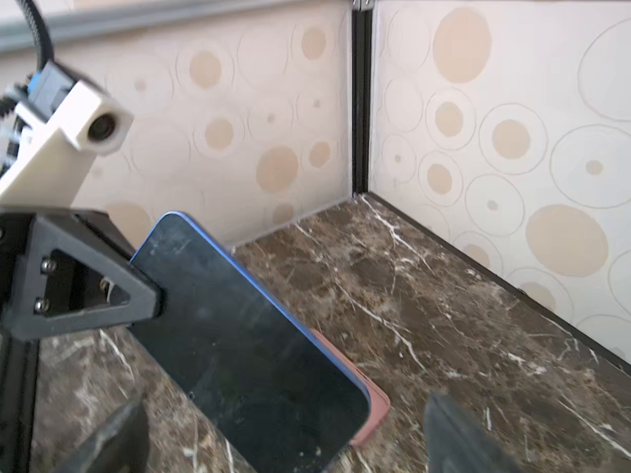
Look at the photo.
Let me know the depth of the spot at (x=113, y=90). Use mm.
Around 516 mm

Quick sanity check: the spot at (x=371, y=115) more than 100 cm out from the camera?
Nope

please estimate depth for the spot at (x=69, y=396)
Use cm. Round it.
Around 48 cm

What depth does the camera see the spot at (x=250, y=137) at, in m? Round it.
Around 0.69 m

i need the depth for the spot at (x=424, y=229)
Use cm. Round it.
Around 75 cm

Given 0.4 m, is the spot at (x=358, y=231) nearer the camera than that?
Nope

